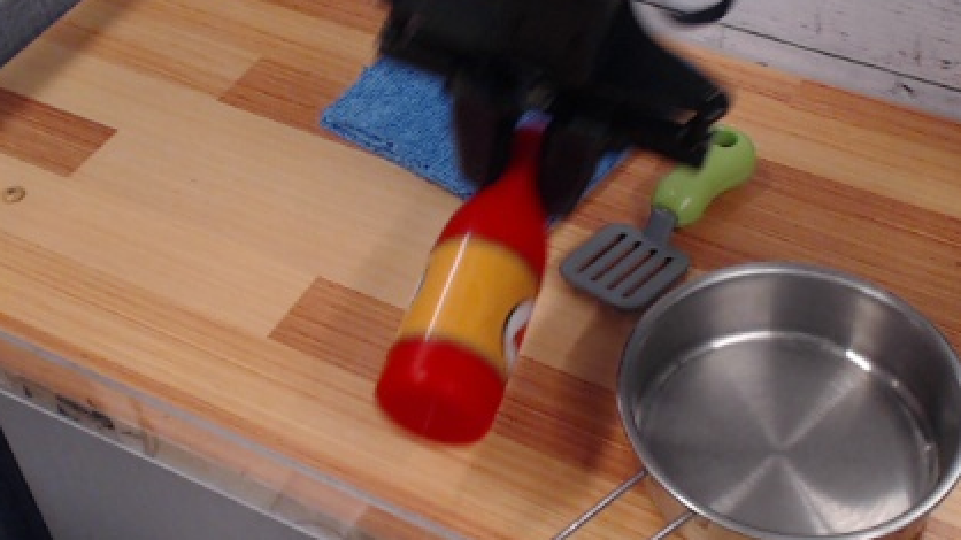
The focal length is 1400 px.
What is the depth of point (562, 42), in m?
0.377
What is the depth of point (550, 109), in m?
0.410
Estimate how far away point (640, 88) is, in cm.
38.7
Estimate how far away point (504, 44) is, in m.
0.386
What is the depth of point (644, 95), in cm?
38.6
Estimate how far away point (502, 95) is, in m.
0.413
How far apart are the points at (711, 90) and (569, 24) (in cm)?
4.7
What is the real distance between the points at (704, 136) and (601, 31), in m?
0.052
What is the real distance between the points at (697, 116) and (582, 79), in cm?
3.5
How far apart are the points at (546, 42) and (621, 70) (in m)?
0.025
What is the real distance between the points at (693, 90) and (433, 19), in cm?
7.5
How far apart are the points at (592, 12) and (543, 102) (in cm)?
5.0
